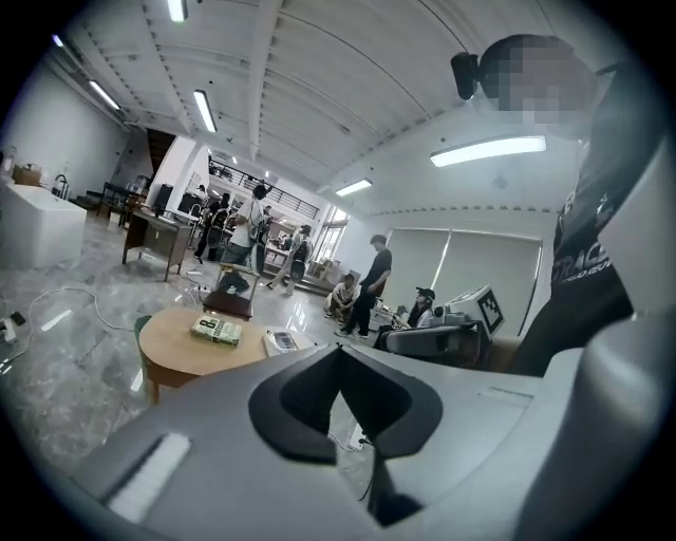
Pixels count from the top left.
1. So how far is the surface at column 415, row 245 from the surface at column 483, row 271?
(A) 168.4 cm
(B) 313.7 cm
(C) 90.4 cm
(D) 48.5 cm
A
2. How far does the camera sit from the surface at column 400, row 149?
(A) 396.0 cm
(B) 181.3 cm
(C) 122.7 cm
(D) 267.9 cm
B
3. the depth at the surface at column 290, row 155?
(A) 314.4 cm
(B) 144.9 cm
A
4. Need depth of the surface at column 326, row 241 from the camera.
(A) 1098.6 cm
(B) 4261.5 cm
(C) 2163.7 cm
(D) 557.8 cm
D
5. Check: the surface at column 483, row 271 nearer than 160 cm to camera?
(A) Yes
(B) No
B
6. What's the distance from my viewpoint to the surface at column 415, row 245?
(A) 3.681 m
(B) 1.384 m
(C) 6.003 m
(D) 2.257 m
A
